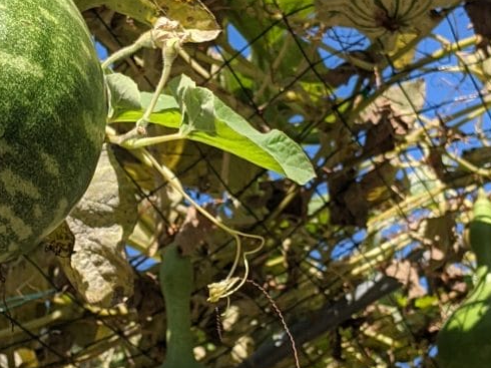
Operator: Identify whichever of the yellowing leaf @ <102, 236> and the large green leaf @ <210, 125> lies farther from the camera.
Robot: the yellowing leaf
Operator: What's the depth of point <358, 68> in this frame? Report lengths in metres.
Robot: 1.425 m
Operator: The large green leaf @ <210, 125> to the yellowing leaf @ <102, 236>, how far? Report lengths in metres.
Robot: 0.236 m
Operator: Ranking point <179, 264> and point <34, 143> by distance from the camera, which comes out farther?
Robot: point <179, 264>
Operator: Depth estimate for point <35, 175>, please. Report lengths in metres.
Robot: 0.868 m
Operator: How much distance lies between point <358, 68> and point <35, 175>, point to point? Report lengths in metres.
Robot: 0.592 m
Operator: What's the as-the-crow-flies distance from point <34, 143> to point <179, 264>? Report lengths in metres.
Robot: 0.538 m
